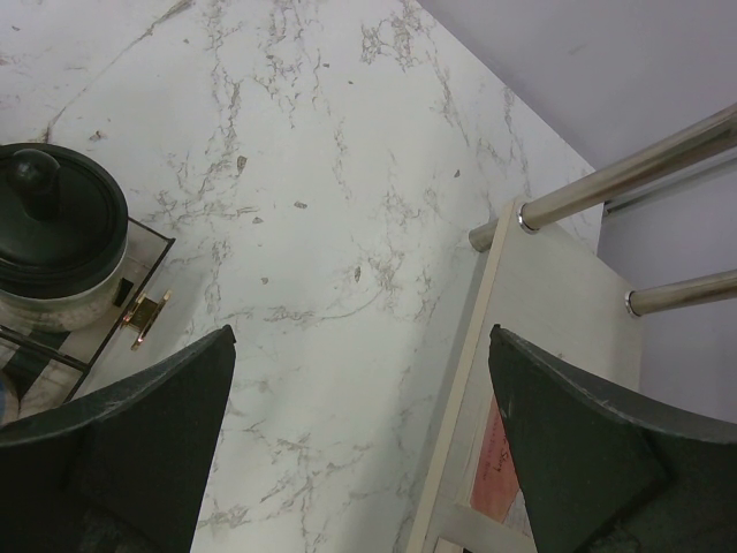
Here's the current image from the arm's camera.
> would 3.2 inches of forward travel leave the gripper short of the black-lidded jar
no
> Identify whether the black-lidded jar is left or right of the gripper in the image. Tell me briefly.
Going by the photo, left.
